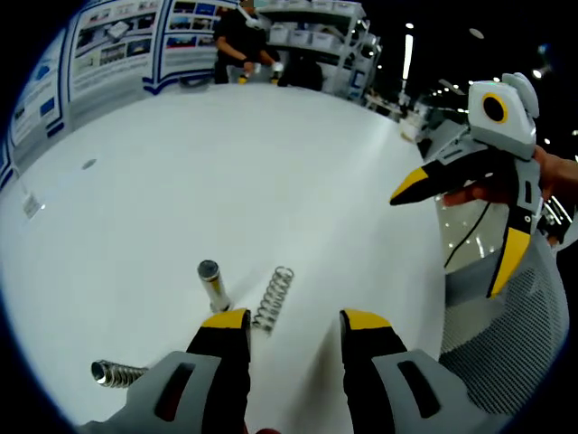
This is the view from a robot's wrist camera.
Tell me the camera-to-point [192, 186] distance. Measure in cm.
~20.8 centimeters
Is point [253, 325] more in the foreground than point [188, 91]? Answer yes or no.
yes
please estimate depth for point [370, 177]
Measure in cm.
~31.8 centimeters
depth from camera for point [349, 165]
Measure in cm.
~33.2 centimeters
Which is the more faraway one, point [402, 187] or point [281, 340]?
point [402, 187]
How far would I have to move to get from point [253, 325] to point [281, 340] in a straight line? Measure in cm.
~2.3 centimeters
